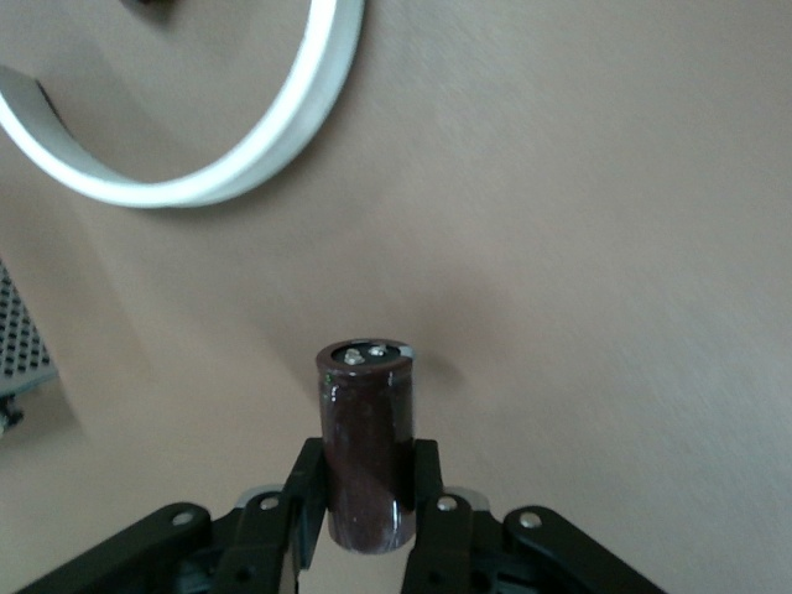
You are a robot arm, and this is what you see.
> How far off is the dark capacitor from whoever took this picture?
(A) 218 mm
(B) 138 mm
(C) 87 mm
B
> Say how far the white curved strip at (229, 175) is from the dark capacitor at (365, 453).
(A) 106 mm
(B) 53 mm
(C) 27 mm
A
> How far off is the white curved strip from whoever took this picture?
(A) 59 mm
(B) 283 mm
(C) 168 mm
(D) 99 mm
C
